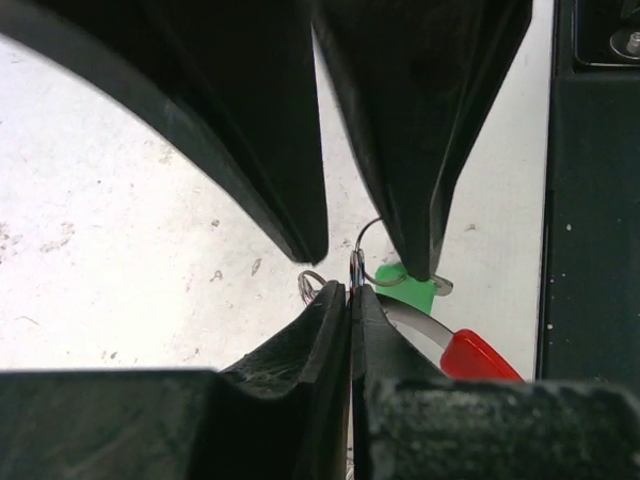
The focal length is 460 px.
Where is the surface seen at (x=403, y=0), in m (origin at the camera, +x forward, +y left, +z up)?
(0.061, -0.011, 0.032)

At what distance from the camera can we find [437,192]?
9.6 centimetres

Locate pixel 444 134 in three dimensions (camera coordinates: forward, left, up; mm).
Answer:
(80, -22, 19)

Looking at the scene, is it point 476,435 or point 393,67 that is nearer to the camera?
point 476,435

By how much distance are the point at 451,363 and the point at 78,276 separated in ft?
0.829

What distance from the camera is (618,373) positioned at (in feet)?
0.644

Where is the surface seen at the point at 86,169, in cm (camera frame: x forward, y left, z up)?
(35.1, 16.7, 5.1)

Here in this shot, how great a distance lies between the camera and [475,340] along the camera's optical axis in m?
0.133

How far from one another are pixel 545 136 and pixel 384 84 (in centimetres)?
23.4

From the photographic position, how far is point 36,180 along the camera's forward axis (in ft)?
1.174

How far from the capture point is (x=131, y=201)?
0.324m

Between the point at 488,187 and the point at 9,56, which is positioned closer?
the point at 488,187

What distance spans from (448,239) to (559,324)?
72mm

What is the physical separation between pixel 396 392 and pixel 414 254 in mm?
86

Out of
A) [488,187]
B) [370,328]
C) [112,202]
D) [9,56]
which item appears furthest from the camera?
[9,56]

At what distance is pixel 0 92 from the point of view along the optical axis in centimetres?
42.6

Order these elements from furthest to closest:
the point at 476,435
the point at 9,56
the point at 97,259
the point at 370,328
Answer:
1. the point at 9,56
2. the point at 97,259
3. the point at 370,328
4. the point at 476,435

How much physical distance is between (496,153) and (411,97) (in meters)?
0.217

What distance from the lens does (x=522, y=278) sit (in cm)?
22.9

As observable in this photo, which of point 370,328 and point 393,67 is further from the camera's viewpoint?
point 370,328

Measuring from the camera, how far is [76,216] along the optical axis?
0.330 meters

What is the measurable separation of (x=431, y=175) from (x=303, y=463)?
0.185 feet

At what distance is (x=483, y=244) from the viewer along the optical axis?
24.4 centimetres
